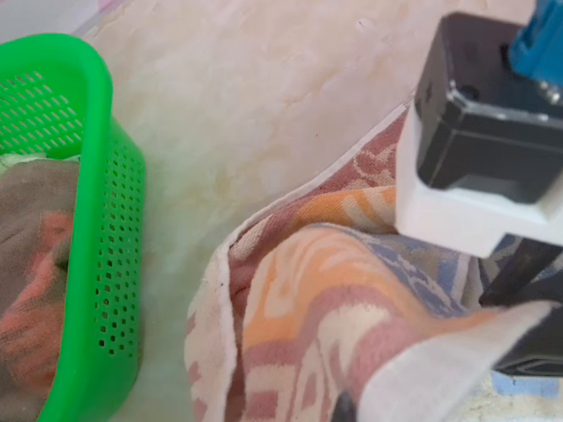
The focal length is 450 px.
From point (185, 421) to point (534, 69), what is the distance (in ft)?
0.983

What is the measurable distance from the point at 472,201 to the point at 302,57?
30.4 centimetres

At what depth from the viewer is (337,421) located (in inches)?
3.38

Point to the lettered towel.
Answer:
(291,317)

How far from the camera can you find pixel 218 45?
1.332 feet

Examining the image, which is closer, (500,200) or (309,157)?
(500,200)

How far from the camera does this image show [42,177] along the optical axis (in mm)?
351

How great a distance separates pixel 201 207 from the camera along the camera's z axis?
1.181 feet

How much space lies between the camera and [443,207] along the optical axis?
0.093m

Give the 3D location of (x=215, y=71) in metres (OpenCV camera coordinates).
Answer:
(-0.056, -0.115, 0.398)

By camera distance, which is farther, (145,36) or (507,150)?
(145,36)

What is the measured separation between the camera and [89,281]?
256mm

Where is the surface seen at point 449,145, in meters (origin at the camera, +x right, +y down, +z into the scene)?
(0.032, -0.012, 0.081)

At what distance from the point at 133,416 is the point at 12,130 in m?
0.226

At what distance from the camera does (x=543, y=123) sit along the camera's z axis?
0.245 ft

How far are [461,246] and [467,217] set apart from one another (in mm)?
12

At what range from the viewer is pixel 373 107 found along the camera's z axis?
0.331 meters
